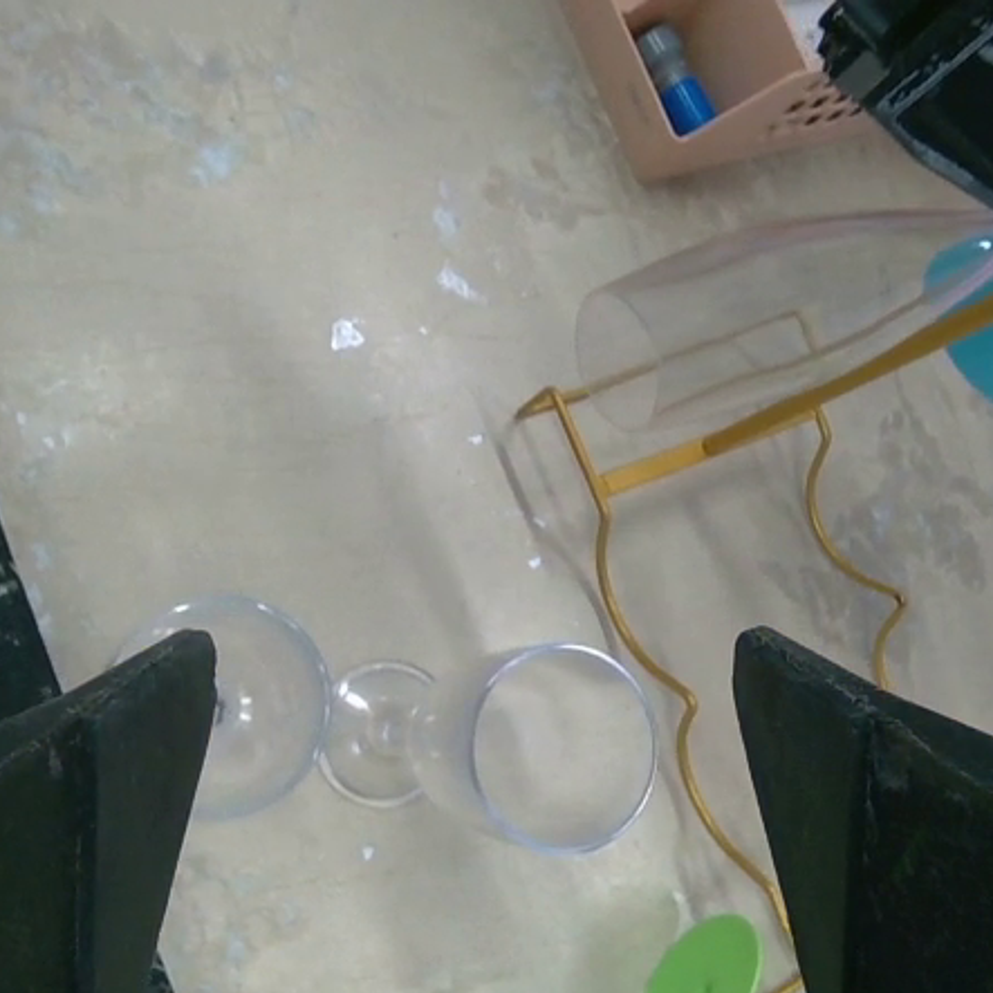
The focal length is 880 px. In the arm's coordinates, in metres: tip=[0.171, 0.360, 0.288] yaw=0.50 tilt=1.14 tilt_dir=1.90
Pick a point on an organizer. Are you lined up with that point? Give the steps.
Organizer: at (769, 90)
Spot straight below the gripper: (279, 707)
Gap right in the picture ≈ 0.236 m
Gap up in the picture ≈ 0.325 m
Picture right, in the arm's axes = (cos(yaw), sin(yaw)) = (cos(0.50), sin(0.50)) = (0.878, 0.479)
Picture up, in the arm's axes = (-sin(yaw), cos(yaw)) = (-0.479, 0.878)
Move = gap right × picture right + gap up × picture up = 0.236 × (0.878, 0.479) + 0.325 × (-0.479, 0.878) = (0.052, 0.398) m
New position = tip + move = (0.171, 0.360) + (0.052, 0.398) = (0.223, 0.758) m
Length of the move = √(0.052² + 0.398²) = 0.401 m
Lined up (within 0.02 m)? 0.401 ≥ 0.02, so no
